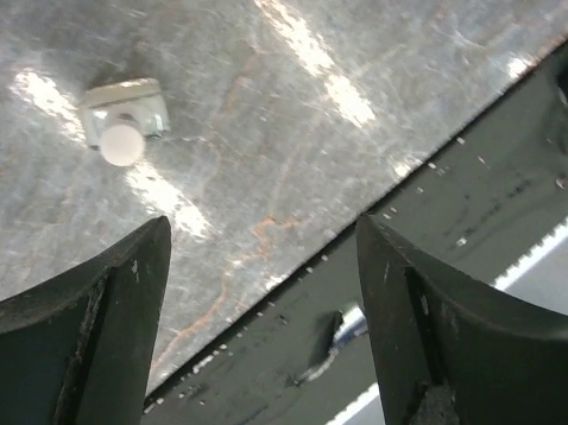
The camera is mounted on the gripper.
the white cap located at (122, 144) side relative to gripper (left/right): left
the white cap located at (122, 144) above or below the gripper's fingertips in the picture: above
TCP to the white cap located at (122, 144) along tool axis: 3.0cm
